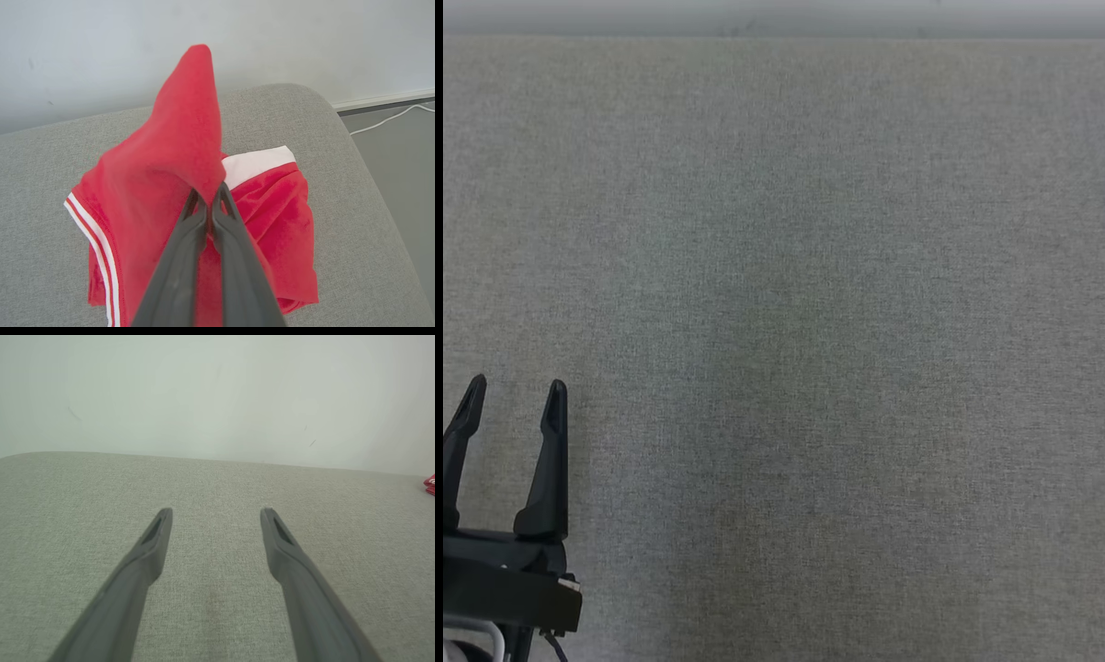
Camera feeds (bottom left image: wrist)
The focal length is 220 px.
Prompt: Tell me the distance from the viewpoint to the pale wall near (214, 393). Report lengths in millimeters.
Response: Approx. 471 millimeters

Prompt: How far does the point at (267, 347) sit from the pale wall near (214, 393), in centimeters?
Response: Approx. 13.8 centimeters

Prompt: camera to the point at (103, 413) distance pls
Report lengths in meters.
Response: Approx. 0.470 meters

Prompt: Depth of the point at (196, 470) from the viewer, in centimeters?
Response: Approx. 33.9 centimeters

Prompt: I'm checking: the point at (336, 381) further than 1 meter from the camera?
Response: No

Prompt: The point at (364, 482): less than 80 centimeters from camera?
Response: Yes

